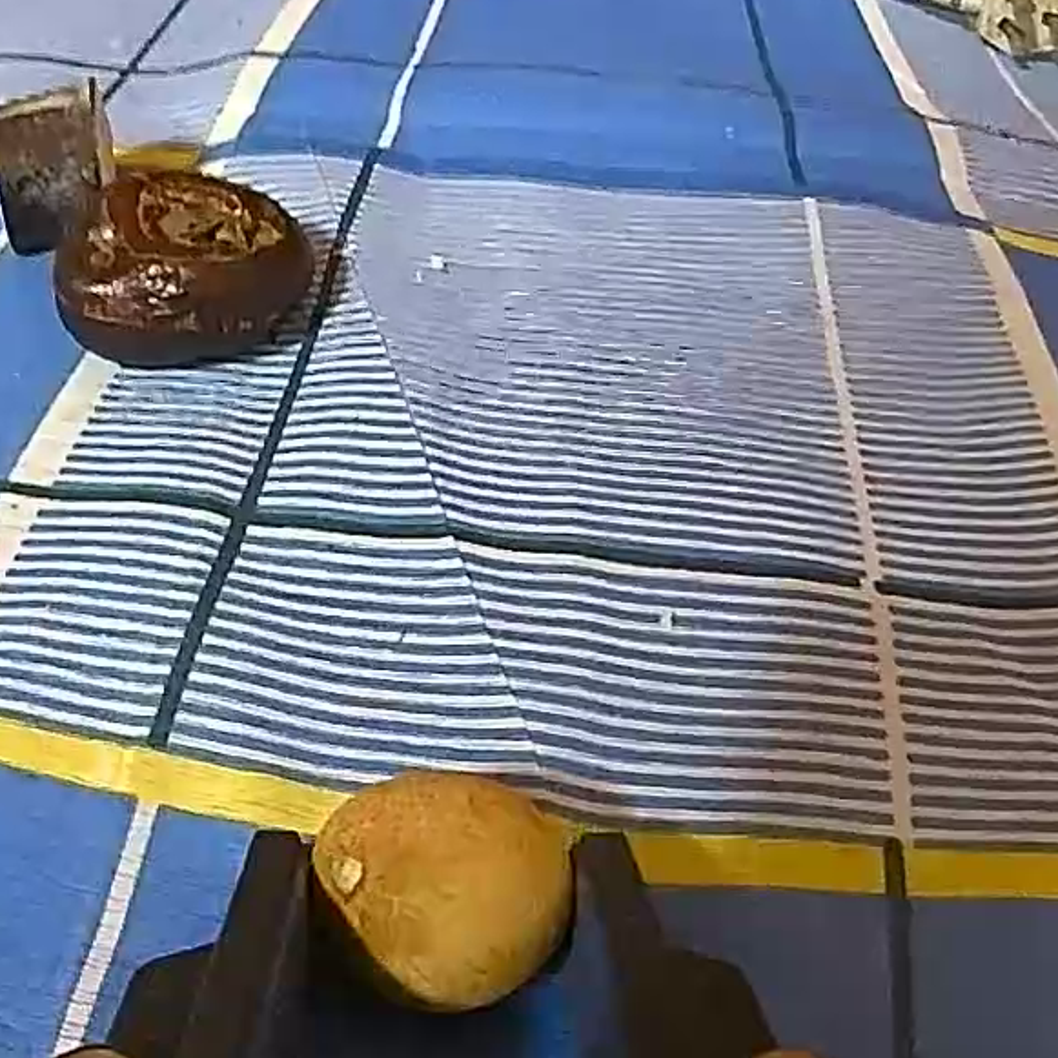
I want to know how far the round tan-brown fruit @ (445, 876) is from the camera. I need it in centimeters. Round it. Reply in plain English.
From the viewpoint of this photo, the round tan-brown fruit @ (445, 876) is 11 cm away.
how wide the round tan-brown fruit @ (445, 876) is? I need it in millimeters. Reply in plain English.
The real width of the round tan-brown fruit @ (445, 876) is roughly 23 mm.
